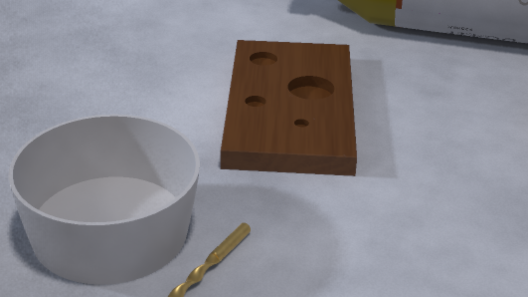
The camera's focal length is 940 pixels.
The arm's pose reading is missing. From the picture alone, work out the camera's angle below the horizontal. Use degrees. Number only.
34
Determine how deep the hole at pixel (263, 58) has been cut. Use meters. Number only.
0.004
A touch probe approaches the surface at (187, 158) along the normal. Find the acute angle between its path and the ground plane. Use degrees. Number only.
8
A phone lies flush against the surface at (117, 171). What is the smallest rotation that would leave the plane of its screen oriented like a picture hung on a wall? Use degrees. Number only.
13
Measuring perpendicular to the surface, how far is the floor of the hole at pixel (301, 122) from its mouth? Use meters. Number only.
0.003
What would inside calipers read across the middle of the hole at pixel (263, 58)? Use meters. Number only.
0.017
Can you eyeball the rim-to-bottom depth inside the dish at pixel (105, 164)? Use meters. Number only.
0.032
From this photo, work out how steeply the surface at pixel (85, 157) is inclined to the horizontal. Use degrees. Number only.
80
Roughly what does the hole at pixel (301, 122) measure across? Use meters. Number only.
0.008
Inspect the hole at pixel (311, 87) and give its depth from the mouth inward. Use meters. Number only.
0.007
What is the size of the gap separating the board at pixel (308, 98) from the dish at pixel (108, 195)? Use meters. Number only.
0.033
